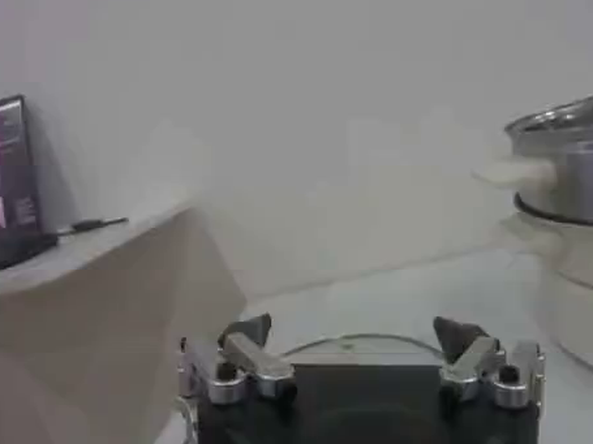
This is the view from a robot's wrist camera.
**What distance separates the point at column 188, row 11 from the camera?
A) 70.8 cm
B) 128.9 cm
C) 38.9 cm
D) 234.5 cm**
A

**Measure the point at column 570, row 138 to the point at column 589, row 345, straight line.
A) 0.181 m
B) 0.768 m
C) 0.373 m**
A

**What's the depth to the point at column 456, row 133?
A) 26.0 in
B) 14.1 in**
A

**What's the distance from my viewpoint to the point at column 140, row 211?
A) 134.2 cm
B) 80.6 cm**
B

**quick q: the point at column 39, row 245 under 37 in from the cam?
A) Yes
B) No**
A

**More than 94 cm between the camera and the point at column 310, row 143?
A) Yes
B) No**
B

